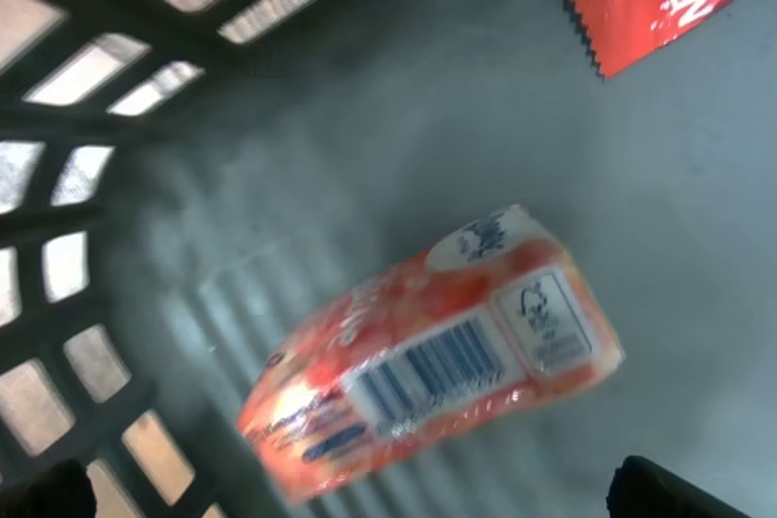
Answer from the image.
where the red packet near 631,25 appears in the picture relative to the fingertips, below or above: above
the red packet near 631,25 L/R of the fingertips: right
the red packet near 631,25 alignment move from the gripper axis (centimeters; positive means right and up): (6.3, 7.5)
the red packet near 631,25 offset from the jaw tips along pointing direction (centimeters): 6.2
